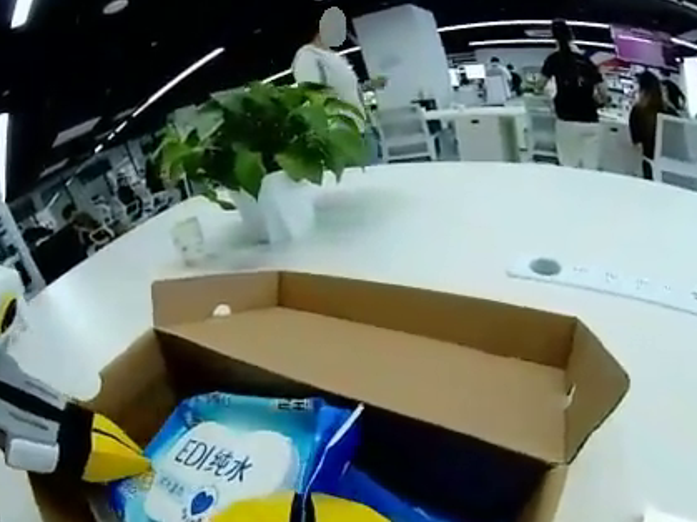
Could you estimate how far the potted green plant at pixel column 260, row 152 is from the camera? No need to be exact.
Approximately 53 cm.

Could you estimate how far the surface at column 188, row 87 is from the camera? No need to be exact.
Approximately 502 cm.

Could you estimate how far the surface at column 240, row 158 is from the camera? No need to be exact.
Approximately 48 cm.

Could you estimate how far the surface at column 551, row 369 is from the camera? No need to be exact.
Approximately 22 cm.

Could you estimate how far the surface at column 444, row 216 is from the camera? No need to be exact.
Approximately 58 cm.

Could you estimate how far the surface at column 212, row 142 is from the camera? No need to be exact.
Approximately 52 cm.

